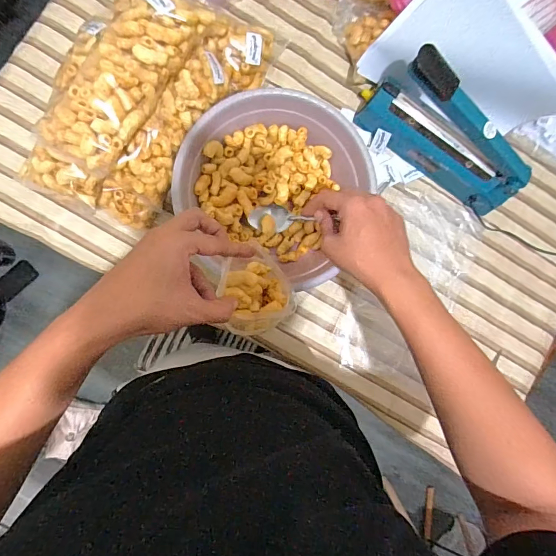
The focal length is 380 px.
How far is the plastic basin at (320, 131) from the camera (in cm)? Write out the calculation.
Edge pixels: (174, 165), (339, 271)
True size ~ 31.5 cm
Apparent size = sqrt((339 - 174)**2 + (271 - 165)**2) = 196 px
Depth = focal length * true size / apparent size = 380 * 31.5 / 196 = 61.1 cm
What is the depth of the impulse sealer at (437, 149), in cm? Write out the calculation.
Edge pixels: (388, 78), (501, 205)
True size ~ 27.4 cm
Apparent size = sqrt((501 - 388)**2 + (205 - 78)**2) = 170 px
Depth = focal length * true size / apparent size = 380 * 27.4 / 170 = 61.2 cm
